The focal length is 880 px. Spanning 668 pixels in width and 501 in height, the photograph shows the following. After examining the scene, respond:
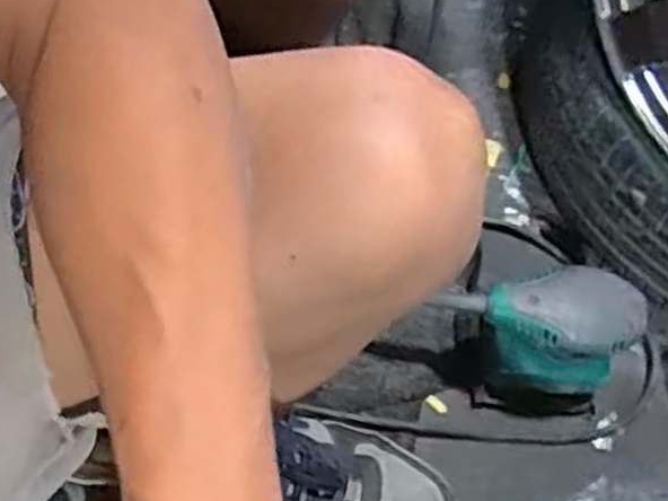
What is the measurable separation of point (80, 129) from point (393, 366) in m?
0.547

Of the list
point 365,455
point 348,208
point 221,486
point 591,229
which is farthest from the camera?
point 591,229

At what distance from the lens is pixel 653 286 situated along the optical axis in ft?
2.568

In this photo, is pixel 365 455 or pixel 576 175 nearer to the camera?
pixel 365 455

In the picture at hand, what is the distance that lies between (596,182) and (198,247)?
573mm

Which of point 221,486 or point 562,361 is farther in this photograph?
point 562,361

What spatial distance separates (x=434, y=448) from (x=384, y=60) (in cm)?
49.9

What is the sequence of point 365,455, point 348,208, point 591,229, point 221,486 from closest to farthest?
1. point 221,486
2. point 348,208
3. point 365,455
4. point 591,229

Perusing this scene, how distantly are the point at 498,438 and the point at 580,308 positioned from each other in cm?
14.6

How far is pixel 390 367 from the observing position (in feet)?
2.571

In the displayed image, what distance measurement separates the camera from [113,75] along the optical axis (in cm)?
27.3

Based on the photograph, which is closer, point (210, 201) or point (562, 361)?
point (210, 201)

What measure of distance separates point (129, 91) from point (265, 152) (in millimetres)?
53

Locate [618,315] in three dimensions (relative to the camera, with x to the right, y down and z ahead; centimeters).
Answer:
(21.4, 5.1, 70.5)

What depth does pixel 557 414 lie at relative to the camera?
2.579 feet

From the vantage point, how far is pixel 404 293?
1.127 ft

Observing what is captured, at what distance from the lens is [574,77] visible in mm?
793

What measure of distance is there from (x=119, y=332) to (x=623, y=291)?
1.737 ft

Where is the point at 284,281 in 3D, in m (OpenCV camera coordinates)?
(-0.018, 0.011, 0.319)

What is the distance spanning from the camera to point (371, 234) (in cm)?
31.4

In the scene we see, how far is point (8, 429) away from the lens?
0.397m

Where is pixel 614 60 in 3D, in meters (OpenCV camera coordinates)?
(0.215, -0.147, 0.739)

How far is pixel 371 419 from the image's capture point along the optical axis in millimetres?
763
